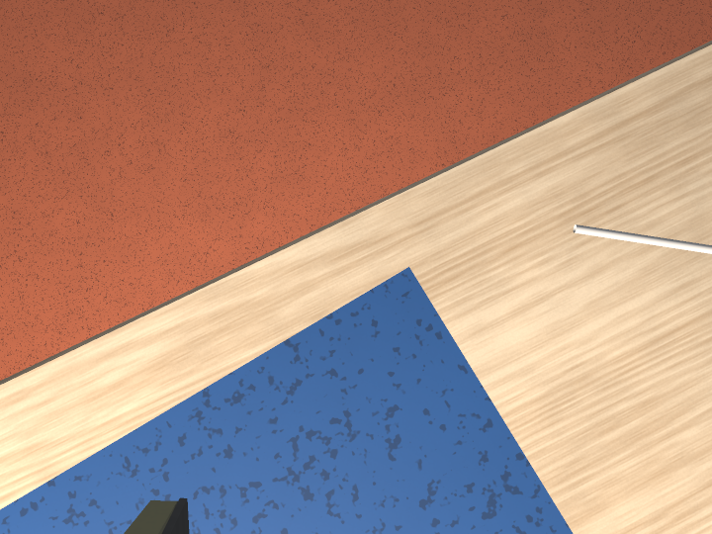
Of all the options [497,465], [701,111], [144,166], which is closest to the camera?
[497,465]

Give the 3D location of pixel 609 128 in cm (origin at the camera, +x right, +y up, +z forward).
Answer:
(10.6, 5.8, 23.2)

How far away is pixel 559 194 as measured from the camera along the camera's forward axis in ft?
0.747

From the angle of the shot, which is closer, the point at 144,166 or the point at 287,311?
the point at 287,311

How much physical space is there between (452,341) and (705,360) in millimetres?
100

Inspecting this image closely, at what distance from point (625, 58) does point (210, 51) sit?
28.87 inches

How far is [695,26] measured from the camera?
0.985 m

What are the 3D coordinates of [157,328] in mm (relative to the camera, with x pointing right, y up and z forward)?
(-79, -25, 220)

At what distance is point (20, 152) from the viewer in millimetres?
950

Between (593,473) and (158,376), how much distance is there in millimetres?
173

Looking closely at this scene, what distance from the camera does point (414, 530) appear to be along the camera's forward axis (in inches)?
8.21

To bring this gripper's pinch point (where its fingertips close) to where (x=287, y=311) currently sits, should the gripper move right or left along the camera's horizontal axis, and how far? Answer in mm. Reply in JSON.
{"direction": "left", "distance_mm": 50}

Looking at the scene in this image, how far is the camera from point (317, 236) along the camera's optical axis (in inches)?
8.86

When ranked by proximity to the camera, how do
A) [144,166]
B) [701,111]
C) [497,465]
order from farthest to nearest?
1. [144,166]
2. [701,111]
3. [497,465]

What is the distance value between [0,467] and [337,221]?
161mm

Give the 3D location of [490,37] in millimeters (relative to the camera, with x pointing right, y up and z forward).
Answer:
(240, 408, 981)

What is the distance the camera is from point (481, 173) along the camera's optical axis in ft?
0.751

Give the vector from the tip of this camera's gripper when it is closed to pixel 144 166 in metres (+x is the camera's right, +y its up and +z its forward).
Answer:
(-0.384, 0.217, 0.852)

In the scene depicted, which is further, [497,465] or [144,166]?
[144,166]

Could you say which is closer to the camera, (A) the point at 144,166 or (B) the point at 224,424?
(B) the point at 224,424

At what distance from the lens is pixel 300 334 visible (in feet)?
0.717

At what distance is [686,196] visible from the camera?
0.747ft

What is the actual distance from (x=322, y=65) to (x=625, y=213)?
83.4cm

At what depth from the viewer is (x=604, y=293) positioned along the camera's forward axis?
0.729ft

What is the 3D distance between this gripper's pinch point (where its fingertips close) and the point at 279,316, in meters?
0.138

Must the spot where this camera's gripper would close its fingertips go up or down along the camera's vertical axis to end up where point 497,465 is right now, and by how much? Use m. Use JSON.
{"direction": "down", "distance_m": 0.031}

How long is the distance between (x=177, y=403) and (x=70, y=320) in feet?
2.633
